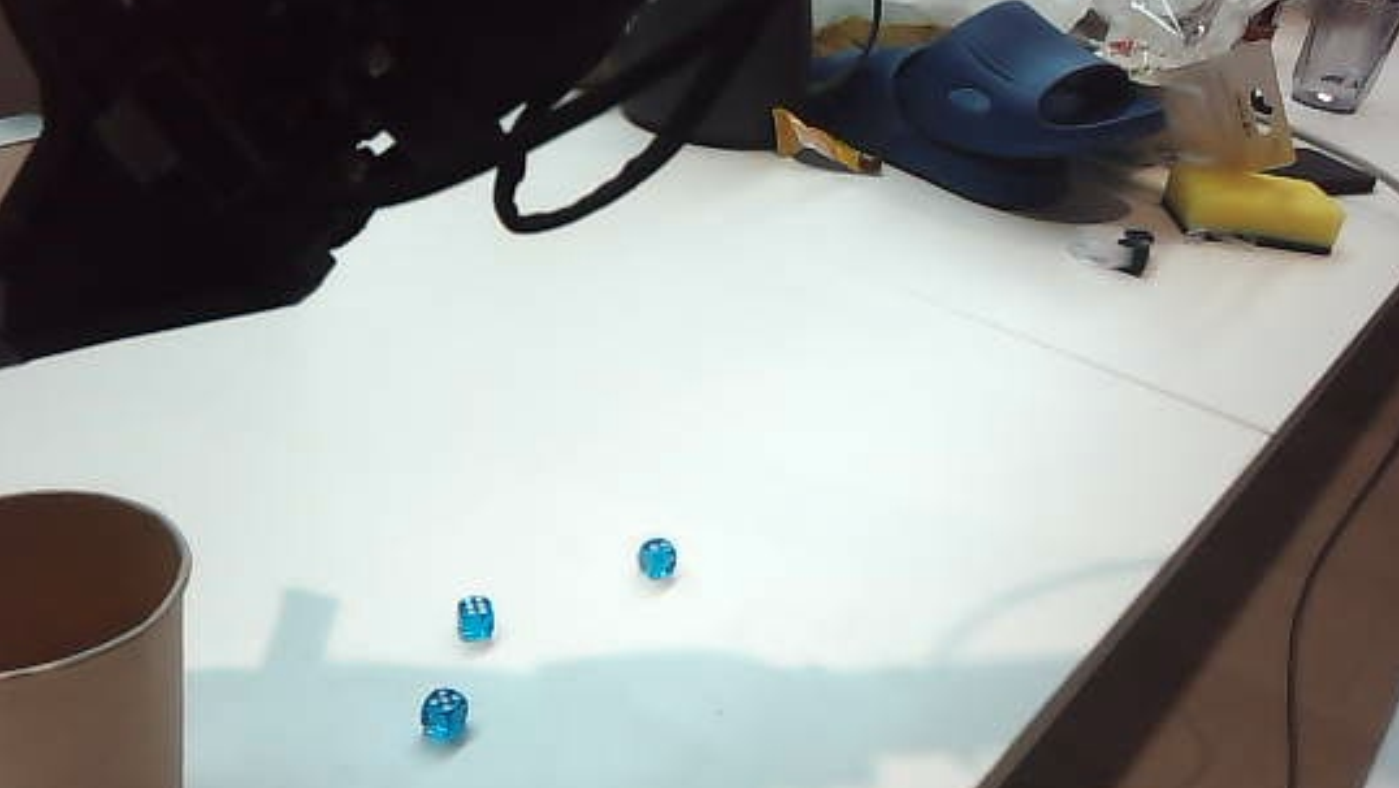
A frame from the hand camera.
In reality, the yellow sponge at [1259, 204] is 4.6 cm wide.
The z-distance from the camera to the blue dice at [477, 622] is 41.8 cm.
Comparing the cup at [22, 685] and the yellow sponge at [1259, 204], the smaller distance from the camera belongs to the cup.
